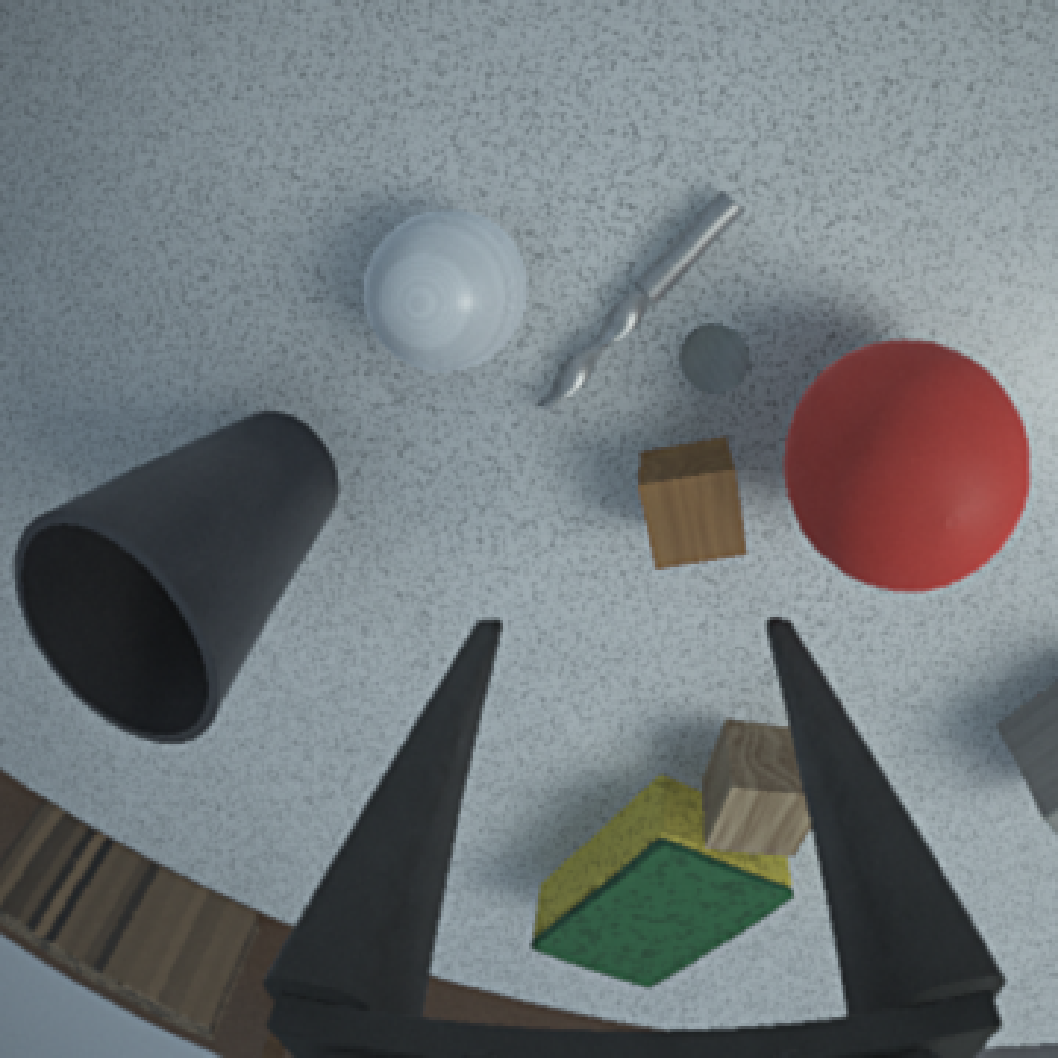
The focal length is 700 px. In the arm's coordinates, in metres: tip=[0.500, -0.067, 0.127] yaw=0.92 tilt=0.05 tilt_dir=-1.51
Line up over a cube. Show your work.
Cube: pixel (692, 504)
Where the gripper would land: (640, 510)
Offset right in the picture ≈ 0.014 m
Offset up in the picture ≈ 0.015 m
Picture right, in the arm's axes = (cos(yaw), sin(yaw)) = (cos(0.92), sin(0.92)) = (0.606, 0.796)
Picture up, in the arm's axes = (-sin(yaw), cos(yaw)) = (-0.796, 0.606)
Move = offset right × picture right + offset up × picture up = 0.014 × (0.606, 0.796) + 0.015 × (-0.796, 0.606) = (-0.003, 0.020) m
Target = tip + move = (0.500, -0.067) + (-0.003, 0.020) = (0.497, -0.047) m
Length of the move = √((-0.003)² + 0.020²) = 0.02022 m
Lined up before the move (within 0.02 m)? 0.02022 ≥ 0.02, so no
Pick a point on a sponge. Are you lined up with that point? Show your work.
Sponge: pixel (653, 891)
Where the gripper would land: (640, 510)
Offset right in the picture ≈ 0.006 m
Offset up in the picture ≈ -0.147 m
Picture right, in the arm's axes = (cos(yaw), sin(yaw)) = (cos(0.92), sin(0.92)) = (0.606, 0.796)
Picture up, in the arm's axes = (-sin(yaw), cos(yaw)) = (-0.796, 0.606)
Move = offset right × picture right + offset up × picture up = 0.006 × (0.606, 0.796) + (-0.147) × (-0.796, 0.606) = (0.121, -0.084) m
Target = tip + move = (0.500, -0.067) + (0.121, -0.084) = (0.621, -0.151) m
Length of the move = √(0.121² + (-0.084)²) = 0.147 m
Lined up (within 0.02 m)? 0.147 ≥ 0.02, so no
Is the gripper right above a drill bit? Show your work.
Drill bit: pixel (648, 289)
Where the gripper would land: (640, 510)
Offset right in the picture ≈ 0.002 m
Offset up in the picture ≈ 0.070 m
Picture right, in the arm's axes = (cos(yaw), sin(yaw)) = (cos(0.92), sin(0.92)) = (0.606, 0.796)
Picture up, in the arm's axes = (-sin(yaw), cos(yaw)) = (-0.796, 0.606)
Move = offset right × picture right + offset up × picture up = 0.002 × (0.606, 0.796) + 0.070 × (-0.796, 0.606) = (-0.055, 0.044) m
Target = tip + move = (0.500, -0.067) + (-0.055, 0.044) = (0.445, -0.023) m
Length of the move = √((-0.055)² + 0.044²) = 0.070 m
Lined up (within 0.02 m)? 0.070 ≥ 0.02, so no
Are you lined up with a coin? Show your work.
Coin: pixel (715, 357)
Where the gripper would land: (640, 510)
Offset right in the picture ≈ 0.021 m
Offset up in the picture ≈ 0.050 m
Picture right, in the arm's axes = (cos(yaw), sin(yaw)) = (cos(0.92), sin(0.92)) = (0.606, 0.796)
Picture up, in the arm's axes = (-sin(yaw), cos(yaw)) = (-0.796, 0.606)
Move = offset right × picture right + offset up × picture up = 0.021 × (0.606, 0.796) + 0.050 × (-0.796, 0.606) = (-0.027, 0.047) m
Target = tip + move = (0.500, -0.067) + (-0.027, 0.047) = (0.473, -0.020) m
Length of the move = √((-0.027)² + 0.047²) = 0.054 m
Lined up (within 0.02 m)? 0.054 ≥ 0.02, so no
